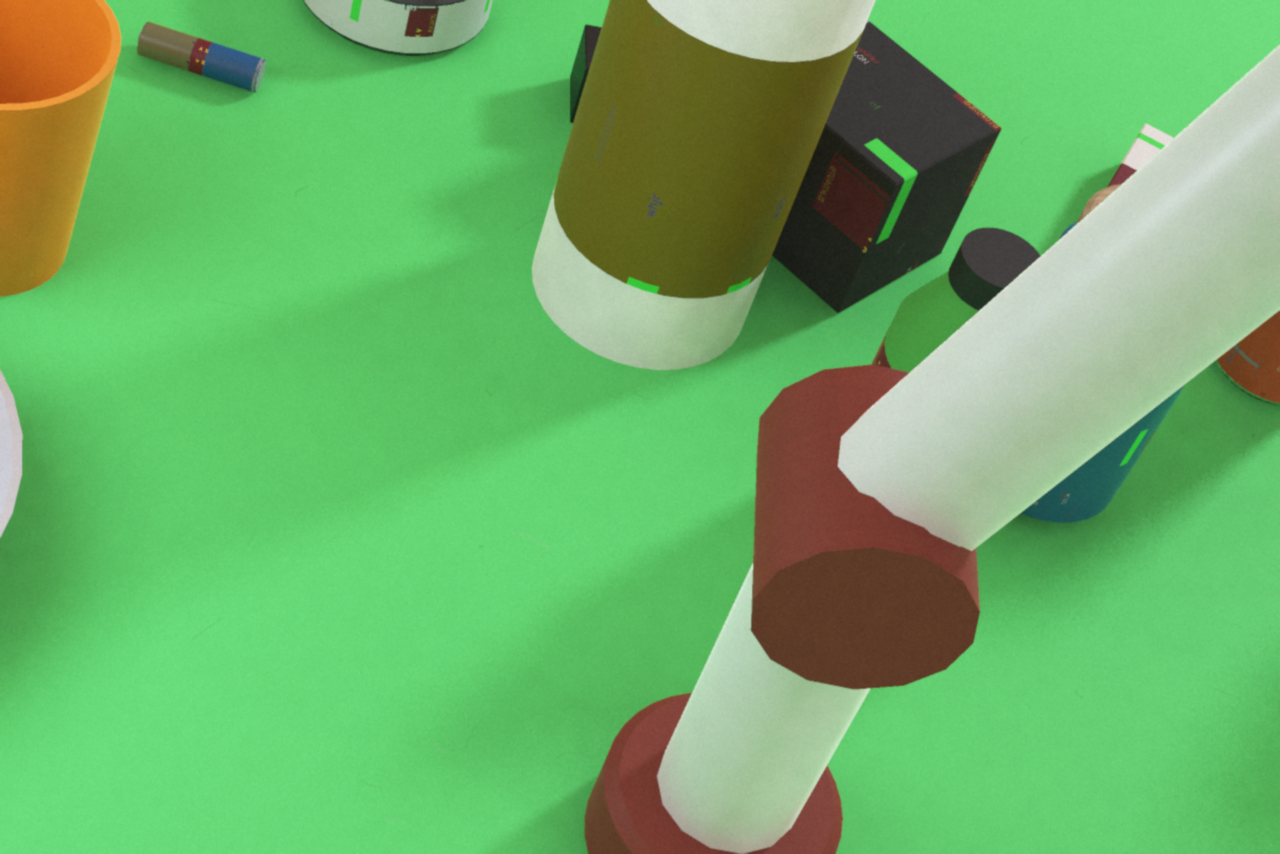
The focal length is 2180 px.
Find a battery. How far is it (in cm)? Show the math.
Pixel: (201, 56)
Edge pixels: (138, 36), (262, 76)
Size in the image = √((262 − 138)² + (76 − 36)²) = 130 px
Real size ≈ 5.2 cm
Distance from the camera = focal length × real size / size in the image = 2180 × 5.2 / 130 = 87.2 cm
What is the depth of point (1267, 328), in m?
0.894
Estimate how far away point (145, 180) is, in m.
0.842
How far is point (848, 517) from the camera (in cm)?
54.9
